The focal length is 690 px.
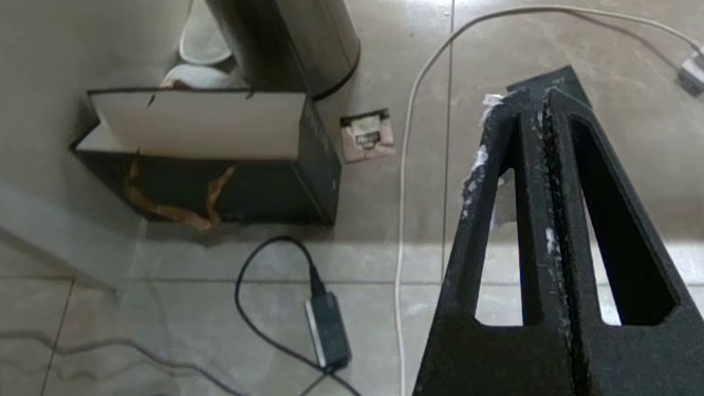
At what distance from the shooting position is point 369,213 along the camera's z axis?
3.975 feet

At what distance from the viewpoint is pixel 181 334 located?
3.965 ft

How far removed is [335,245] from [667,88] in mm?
675

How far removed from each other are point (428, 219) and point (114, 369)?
563 millimetres

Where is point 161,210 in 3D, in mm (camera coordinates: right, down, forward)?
(-330, 19, 1301)

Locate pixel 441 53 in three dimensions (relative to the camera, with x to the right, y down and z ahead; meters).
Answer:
(0.175, -0.282, 1.303)

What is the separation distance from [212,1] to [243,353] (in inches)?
22.32

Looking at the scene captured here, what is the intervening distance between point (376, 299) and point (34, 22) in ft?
2.193

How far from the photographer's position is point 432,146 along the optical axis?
48.58 inches

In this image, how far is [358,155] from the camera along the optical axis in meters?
1.254

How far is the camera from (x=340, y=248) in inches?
47.26

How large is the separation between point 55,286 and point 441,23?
84.0 cm

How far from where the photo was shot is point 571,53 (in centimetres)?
125.1

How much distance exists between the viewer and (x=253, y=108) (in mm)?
1118

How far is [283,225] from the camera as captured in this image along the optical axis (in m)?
1.239

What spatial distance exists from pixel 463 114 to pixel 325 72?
26.5 centimetres

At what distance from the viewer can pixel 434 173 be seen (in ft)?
3.984

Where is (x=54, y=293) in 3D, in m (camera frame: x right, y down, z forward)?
(-0.497, 0.158, 1.290)
